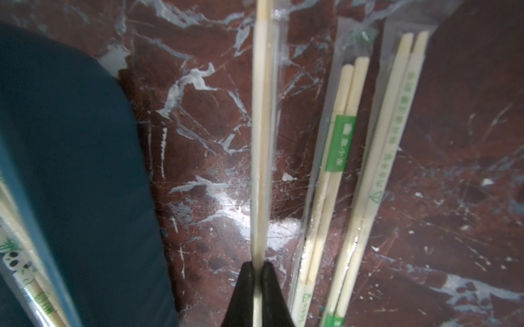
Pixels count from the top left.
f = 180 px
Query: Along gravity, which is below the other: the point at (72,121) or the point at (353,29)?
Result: The point at (353,29) is lower.
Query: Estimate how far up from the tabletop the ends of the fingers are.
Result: The drop is 0.027 meters.
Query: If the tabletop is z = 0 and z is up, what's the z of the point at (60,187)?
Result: It's 0.055 meters up.
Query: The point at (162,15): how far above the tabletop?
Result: It's 0.000 meters up.
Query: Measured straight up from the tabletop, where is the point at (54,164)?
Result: Its height is 0.054 meters.
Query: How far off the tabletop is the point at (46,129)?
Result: Its height is 0.052 meters.
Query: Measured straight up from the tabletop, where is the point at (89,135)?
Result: Its height is 0.037 meters.
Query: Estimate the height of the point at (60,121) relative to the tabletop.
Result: Its height is 0.047 meters.
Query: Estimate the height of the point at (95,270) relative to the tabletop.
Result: It's 0.054 meters up.
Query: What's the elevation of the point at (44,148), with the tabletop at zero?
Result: Its height is 0.055 meters.
